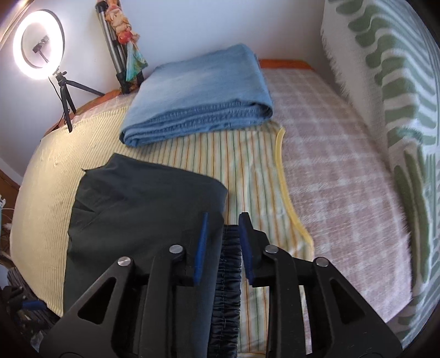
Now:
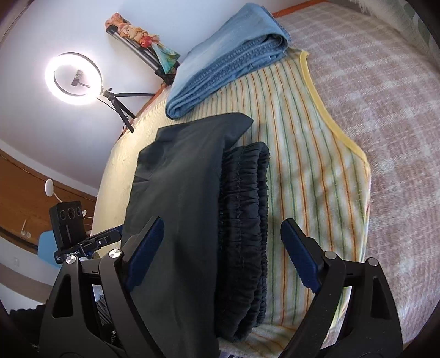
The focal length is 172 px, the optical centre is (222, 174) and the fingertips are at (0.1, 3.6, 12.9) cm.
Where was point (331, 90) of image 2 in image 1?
[296, 178]
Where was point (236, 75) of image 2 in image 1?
[211, 127]
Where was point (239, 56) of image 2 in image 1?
[222, 111]
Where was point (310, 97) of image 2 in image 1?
[278, 181]
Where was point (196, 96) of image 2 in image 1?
[161, 134]
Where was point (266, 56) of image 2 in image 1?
[246, 120]
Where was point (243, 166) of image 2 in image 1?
[228, 251]
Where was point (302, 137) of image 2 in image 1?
[265, 218]
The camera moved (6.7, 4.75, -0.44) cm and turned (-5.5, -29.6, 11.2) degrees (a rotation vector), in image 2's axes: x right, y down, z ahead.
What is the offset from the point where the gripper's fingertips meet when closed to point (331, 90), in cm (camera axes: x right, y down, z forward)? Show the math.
Match in image 1: (296, 178)
Lens distortion: too large to triangulate
Estimated depth ≈ 13.4 cm
Right of the camera ≈ 11.2 cm
Down from the camera ≈ -8.6 cm
From the fingertips = (right, down, depth) - fingertips = (11.2, -8.6, 13.4) - (0.1, 3.6, 12.9) = (11.1, -12.2, 0.5) cm
Between the fingers? no
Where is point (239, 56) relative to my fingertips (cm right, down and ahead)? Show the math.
Match in image 1: (222, 111)
Lens distortion: too large to triangulate
Estimated depth ≈ 20.0 cm
Right of the camera ≈ 2.5 cm
Down from the camera ≈ -16.7 cm
From the fingertips = (right, down, depth) - fingertips = (2.5, -16.7, 20.0) - (0.1, 3.6, 12.9) = (2.4, -20.3, 7.1) cm
Between the fingers? no
